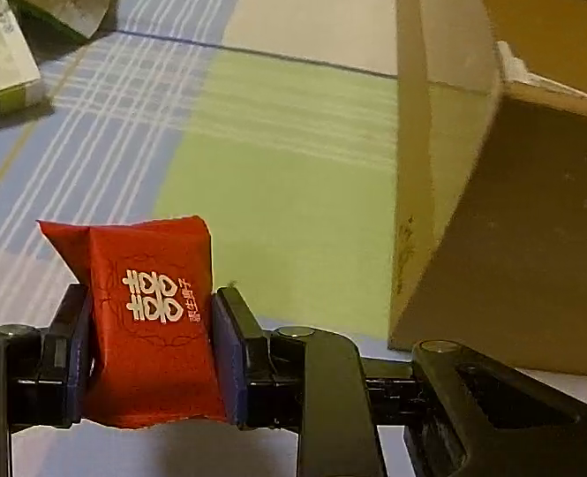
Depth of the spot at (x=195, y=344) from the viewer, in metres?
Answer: 0.134 metres
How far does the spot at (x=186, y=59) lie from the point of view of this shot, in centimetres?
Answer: 36.1 centimetres
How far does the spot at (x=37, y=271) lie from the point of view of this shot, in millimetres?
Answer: 259 millimetres
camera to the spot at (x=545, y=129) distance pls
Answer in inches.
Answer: 6.7 inches
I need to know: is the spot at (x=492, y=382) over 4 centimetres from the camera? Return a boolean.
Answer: True
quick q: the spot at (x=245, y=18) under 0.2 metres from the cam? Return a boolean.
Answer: False
